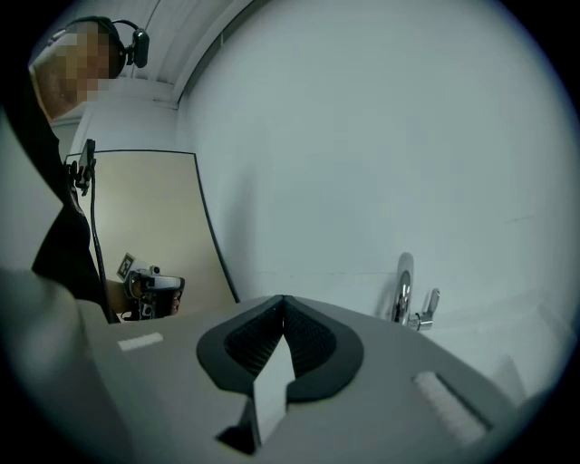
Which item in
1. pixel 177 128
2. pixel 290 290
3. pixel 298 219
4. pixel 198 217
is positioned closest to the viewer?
pixel 298 219

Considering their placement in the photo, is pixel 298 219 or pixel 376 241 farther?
pixel 298 219

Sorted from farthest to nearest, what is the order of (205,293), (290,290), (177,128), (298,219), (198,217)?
(177,128) → (198,217) → (205,293) → (290,290) → (298,219)

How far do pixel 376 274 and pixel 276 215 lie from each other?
0.353 meters

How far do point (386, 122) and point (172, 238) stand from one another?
96.3 cm

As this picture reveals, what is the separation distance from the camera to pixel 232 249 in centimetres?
68.0

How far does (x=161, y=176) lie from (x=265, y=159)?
705 mm

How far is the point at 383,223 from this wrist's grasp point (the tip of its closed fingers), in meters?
0.304

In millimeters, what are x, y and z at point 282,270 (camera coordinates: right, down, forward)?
(-12, 153, 495)

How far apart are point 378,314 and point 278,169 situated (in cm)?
53.8

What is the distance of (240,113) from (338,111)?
47.3 centimetres

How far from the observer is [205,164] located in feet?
2.507

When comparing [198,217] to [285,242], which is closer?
[285,242]

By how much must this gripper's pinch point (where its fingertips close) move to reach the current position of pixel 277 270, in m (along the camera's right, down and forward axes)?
(-0.022, 0.105, 0.403)

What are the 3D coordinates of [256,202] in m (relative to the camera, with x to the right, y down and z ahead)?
(-0.115, -0.105, 0.524)

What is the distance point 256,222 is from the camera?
0.542 m

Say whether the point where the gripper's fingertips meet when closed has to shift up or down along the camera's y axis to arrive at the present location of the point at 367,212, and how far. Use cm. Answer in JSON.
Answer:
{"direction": "up", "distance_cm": 9.4}

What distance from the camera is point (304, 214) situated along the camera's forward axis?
1.335 feet

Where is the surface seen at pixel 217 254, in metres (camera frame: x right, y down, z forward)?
(-0.413, 0.153, 0.783)

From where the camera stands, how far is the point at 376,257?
11.88 inches

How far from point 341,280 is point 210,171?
860 millimetres

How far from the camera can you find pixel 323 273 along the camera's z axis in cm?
39.6

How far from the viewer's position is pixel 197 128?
0.824m

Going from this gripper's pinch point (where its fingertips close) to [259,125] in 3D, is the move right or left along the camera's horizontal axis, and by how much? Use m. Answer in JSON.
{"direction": "left", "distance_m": 0.094}

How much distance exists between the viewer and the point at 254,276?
0.607 m

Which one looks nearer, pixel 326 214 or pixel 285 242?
pixel 326 214

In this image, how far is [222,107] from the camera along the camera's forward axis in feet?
1.960
